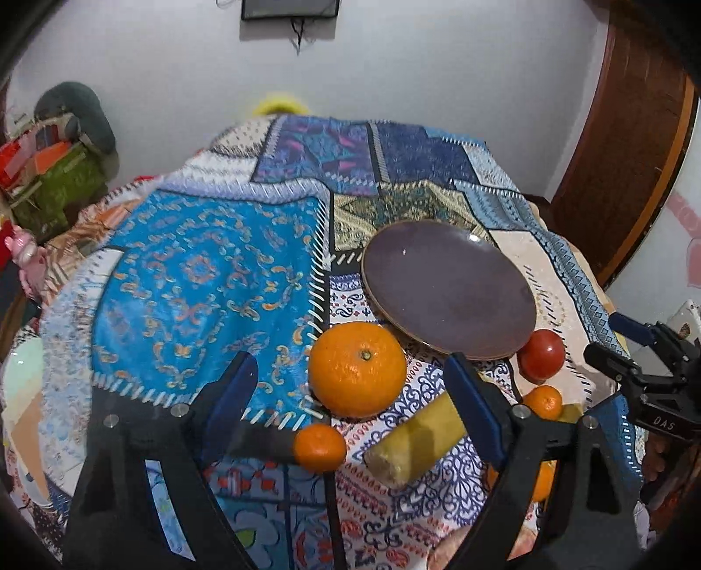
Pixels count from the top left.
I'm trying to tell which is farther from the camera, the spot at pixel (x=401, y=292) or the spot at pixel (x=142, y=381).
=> The spot at pixel (x=401, y=292).
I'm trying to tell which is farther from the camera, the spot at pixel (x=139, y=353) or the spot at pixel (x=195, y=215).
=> The spot at pixel (x=195, y=215).
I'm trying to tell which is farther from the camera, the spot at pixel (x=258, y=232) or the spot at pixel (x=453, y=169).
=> The spot at pixel (x=453, y=169).
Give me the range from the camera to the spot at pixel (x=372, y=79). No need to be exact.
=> ~993 millimetres.
